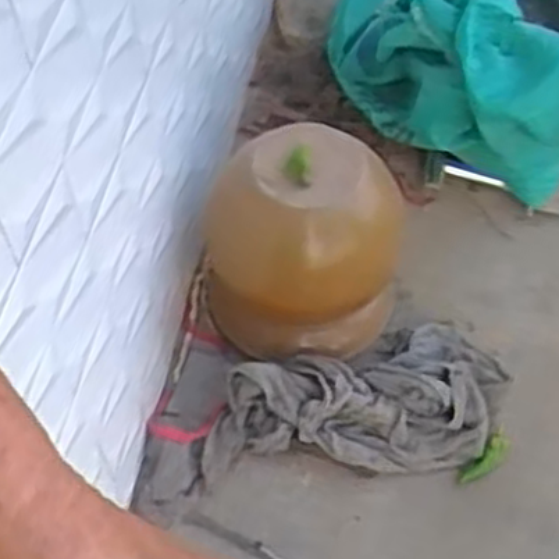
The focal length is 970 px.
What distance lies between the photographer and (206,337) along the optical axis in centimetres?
122.7

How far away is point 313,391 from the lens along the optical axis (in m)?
1.113

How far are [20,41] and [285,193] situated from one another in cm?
41.6

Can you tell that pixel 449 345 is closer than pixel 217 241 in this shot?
No

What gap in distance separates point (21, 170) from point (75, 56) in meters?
0.112

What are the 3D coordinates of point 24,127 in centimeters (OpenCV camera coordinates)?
(-17.9, -10.7, 68.9)

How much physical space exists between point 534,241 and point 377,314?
0.253 meters

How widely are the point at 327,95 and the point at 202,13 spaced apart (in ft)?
1.024

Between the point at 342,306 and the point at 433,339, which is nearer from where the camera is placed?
the point at 342,306

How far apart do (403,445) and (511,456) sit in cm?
12.9

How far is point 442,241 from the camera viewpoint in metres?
1.300

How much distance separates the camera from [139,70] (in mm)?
920

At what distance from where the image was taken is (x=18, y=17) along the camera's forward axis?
0.643 meters

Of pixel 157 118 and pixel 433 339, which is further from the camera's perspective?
pixel 433 339

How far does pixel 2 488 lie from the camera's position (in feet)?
0.817

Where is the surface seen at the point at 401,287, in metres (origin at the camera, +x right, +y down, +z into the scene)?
(0.157, 0.010, 1.244)

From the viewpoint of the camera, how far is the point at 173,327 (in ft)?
3.913

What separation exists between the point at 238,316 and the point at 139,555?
37.46 inches

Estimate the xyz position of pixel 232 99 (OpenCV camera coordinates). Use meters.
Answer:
(-0.064, -0.250, 1.345)

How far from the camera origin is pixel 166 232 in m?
1.078

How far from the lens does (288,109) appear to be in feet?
4.609
